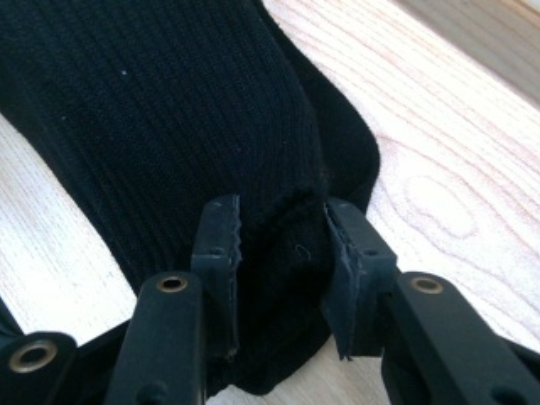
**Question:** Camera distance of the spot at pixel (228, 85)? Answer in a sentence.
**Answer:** Looking through the camera, the spot at pixel (228, 85) is about 9.1 centimeters away.

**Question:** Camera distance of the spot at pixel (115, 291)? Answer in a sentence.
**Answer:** Looking through the camera, the spot at pixel (115, 291) is about 12.2 centimeters away.

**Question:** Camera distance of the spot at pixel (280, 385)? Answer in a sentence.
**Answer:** Looking through the camera, the spot at pixel (280, 385) is about 9.5 centimeters away.

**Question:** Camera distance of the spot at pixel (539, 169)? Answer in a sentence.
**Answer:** Looking through the camera, the spot at pixel (539, 169) is about 11.7 centimeters away.

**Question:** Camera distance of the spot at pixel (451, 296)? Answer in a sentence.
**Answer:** Looking through the camera, the spot at pixel (451, 296) is about 6.7 centimeters away.

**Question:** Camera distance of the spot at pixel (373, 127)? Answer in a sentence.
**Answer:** Looking through the camera, the spot at pixel (373, 127) is about 12.1 centimeters away.

